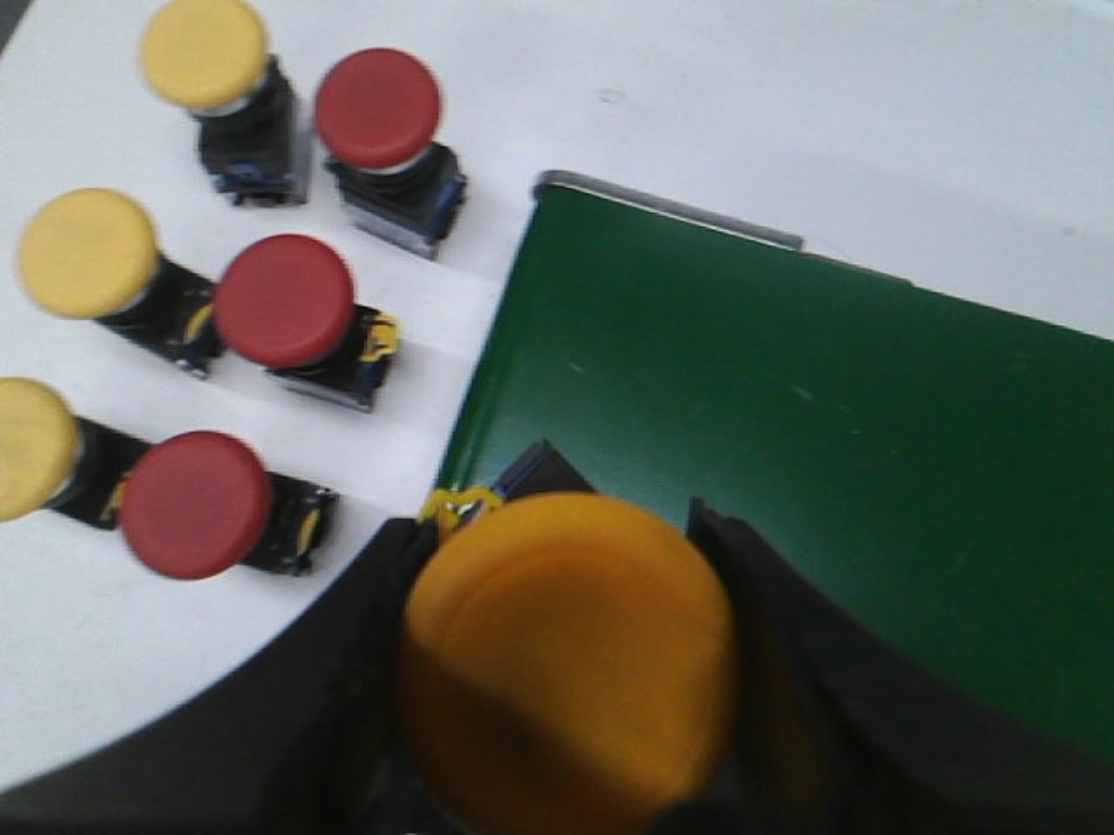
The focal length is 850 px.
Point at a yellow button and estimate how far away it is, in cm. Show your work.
Position in the image: (566, 653)
Endpoints: (399, 662), (737, 662)
Size in the image = 737 - 399 = 338 px
Physical size ≈ 3.8 cm
Distance from the camera = focal length × physical size / size in the image = 850 × 3.8 / 338 = 9.6 cm
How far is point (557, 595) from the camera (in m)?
0.095
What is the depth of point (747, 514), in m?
0.228
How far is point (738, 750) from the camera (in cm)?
10.0
